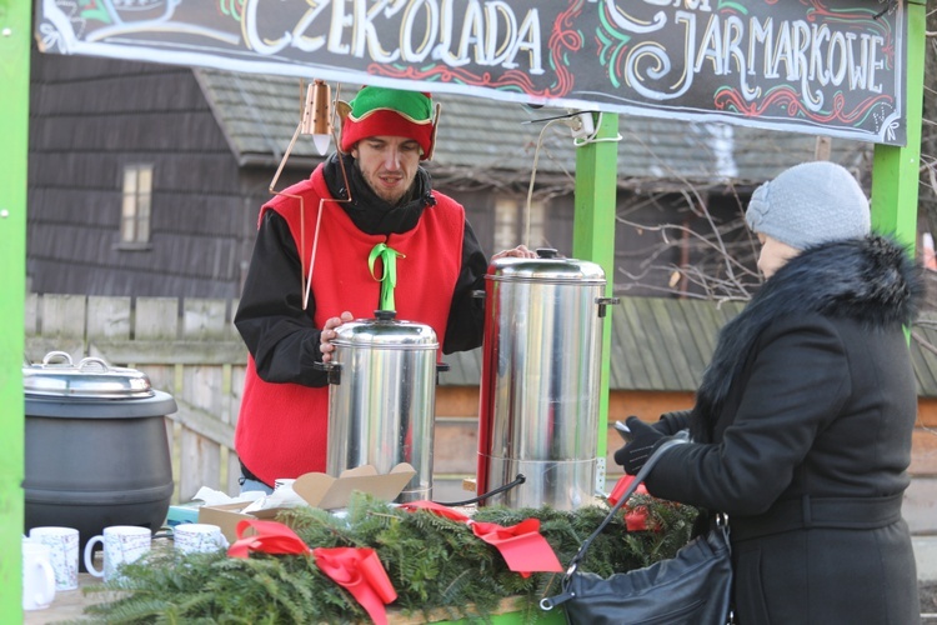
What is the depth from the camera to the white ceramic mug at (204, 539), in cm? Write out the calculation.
Edge pixels: (173, 546), (228, 543)
Actual size parallel to the image plane ≈ 10.7 cm
Size in pixels = sqrt((228 - 173)^2 + (546 - 543)^2) = 55 px
Focal length ≈ 2420 px
Distance = focal length * actual size / size in pixels = 2420 * 10.7 / 55 = 470.8 cm
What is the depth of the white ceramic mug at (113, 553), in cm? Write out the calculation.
Edge pixels: (87, 571), (148, 528)
Actual size parallel to the image plane ≈ 14.6 cm
Size in pixels = sqrt((148 - 87)^2 + (571 - 528)^2) = 75 px
Distance = focal length * actual size / size in pixels = 2420 * 14.6 / 75 = 471.1 cm
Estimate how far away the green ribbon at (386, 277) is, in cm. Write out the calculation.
Edge pixels: (389, 245), (378, 309)
Actual size parallel to the image plane ≈ 16.7 cm
Size in pixels = sqrt((389 - 378)^2 + (309 - 245)^2) = 65 px
Distance = focal length * actual size / size in pixels = 2420 * 16.7 / 65 = 621.8 cm
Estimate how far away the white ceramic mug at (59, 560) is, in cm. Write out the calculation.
Edge pixels: (56, 526), (56, 591)
Actual size parallel to the image plane ≈ 12.5 cm
Size in pixels = 591 - 526 = 65 px
Distance = focal length * actual size / size in pixels = 2420 * 12.5 / 65 = 465.4 cm
